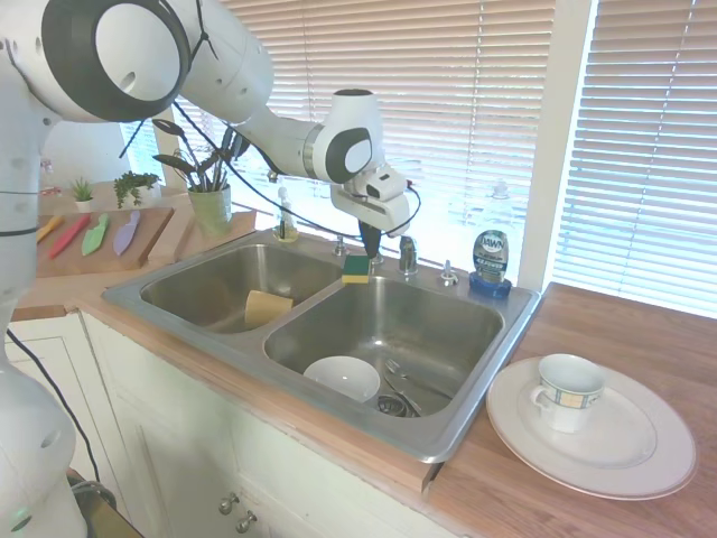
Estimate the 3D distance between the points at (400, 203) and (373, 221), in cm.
7.6
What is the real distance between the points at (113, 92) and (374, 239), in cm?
61.0
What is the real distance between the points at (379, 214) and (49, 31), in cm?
57.5
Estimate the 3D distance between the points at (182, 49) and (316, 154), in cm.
32.2
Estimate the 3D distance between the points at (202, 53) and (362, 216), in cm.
46.9
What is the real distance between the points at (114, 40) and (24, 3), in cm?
8.5
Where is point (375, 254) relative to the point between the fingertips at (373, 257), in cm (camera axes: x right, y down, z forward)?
0.4, -0.5, -0.9
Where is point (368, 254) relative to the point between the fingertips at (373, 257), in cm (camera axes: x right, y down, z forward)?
-1.2, -0.5, -0.9
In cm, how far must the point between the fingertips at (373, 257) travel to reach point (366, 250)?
2.5
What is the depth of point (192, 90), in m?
0.476
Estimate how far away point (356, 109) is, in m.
0.709
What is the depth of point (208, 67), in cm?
45.8
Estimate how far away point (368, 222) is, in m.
0.862
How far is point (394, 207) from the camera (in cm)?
78.5
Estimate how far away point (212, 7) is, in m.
0.443
